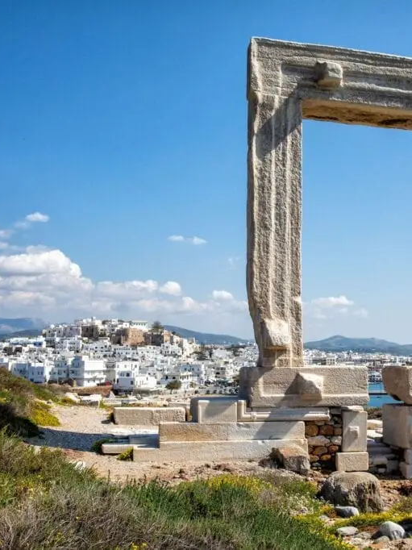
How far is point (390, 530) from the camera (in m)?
6.145
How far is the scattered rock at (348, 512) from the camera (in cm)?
691.8
